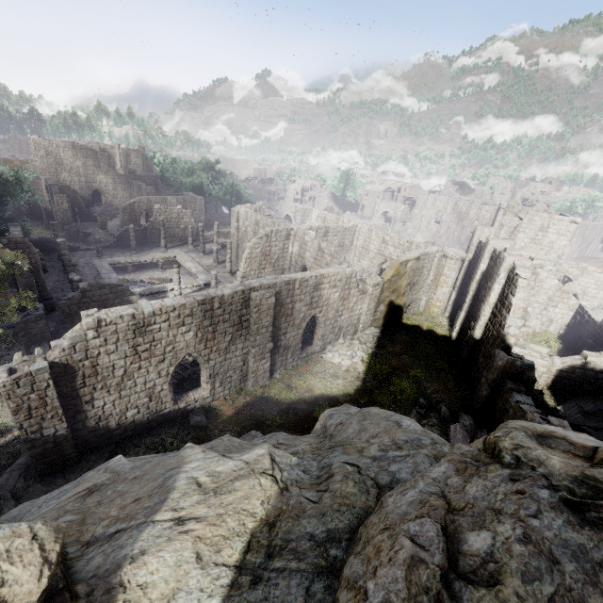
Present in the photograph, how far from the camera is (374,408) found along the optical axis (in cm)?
620

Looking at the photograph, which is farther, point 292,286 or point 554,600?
point 292,286

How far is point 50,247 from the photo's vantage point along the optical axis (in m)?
32.8

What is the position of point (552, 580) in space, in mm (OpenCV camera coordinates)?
(1672, 1860, 2008)

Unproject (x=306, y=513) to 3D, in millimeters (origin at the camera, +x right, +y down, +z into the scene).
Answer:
(65, 2647, 3773)

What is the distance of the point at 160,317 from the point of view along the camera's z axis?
500 inches

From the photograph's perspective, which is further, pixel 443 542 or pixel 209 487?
pixel 209 487

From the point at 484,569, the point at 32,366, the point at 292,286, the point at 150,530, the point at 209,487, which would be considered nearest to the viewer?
the point at 484,569

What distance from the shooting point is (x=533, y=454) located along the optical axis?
9.80 feet

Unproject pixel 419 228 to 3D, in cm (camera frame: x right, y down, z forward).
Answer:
(2770, -1710, 7062)

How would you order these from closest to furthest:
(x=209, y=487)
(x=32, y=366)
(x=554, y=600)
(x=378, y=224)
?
(x=554, y=600)
(x=209, y=487)
(x=32, y=366)
(x=378, y=224)

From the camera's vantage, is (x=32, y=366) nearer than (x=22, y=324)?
Yes

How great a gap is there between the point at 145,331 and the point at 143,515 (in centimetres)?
998

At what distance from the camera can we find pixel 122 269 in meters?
32.2

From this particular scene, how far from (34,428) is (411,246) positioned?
1163 inches

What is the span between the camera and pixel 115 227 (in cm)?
4778

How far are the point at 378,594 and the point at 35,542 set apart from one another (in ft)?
9.51

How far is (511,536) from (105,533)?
429cm

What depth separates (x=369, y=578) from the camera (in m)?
2.12

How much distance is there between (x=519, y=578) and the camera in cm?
204

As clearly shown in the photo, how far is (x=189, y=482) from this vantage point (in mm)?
4188

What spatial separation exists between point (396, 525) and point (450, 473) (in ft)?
3.40

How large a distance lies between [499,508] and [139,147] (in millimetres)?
84852
